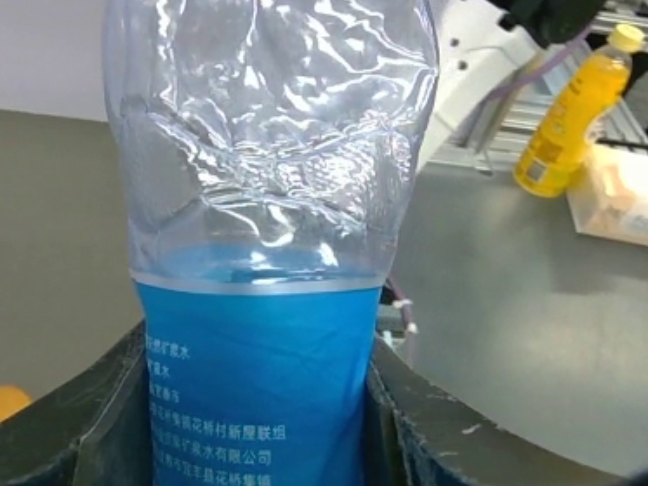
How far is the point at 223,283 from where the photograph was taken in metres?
0.10

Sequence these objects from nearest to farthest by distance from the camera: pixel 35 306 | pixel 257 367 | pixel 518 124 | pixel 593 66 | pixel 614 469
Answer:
pixel 257 367
pixel 35 306
pixel 614 469
pixel 593 66
pixel 518 124

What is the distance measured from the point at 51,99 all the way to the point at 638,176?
713mm

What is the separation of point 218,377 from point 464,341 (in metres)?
0.64

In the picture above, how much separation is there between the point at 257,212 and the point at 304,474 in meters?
0.04

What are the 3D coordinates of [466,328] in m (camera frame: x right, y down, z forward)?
(0.145, 0.089, 0.720)

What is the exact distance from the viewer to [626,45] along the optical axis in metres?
0.77

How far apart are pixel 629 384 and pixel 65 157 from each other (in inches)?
25.61

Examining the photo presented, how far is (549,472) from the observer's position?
0.231 ft

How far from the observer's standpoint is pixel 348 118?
106 millimetres

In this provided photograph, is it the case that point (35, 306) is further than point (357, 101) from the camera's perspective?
Yes

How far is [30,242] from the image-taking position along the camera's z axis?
0.65 metres

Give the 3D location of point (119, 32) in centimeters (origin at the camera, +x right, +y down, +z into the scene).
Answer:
(-3.1, -3.2, 10.1)

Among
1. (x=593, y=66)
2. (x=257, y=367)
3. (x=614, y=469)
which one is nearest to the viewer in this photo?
(x=257, y=367)

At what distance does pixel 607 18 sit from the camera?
126.8 centimetres

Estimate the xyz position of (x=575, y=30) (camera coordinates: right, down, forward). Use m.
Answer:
(0.183, -0.156, 0.518)

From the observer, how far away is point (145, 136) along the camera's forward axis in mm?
98

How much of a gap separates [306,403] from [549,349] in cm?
67.4

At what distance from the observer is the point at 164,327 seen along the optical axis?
100 millimetres

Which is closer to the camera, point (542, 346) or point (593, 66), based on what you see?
point (542, 346)

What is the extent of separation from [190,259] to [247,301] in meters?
0.01

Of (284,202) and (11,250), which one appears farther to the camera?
(11,250)

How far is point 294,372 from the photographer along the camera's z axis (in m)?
0.10
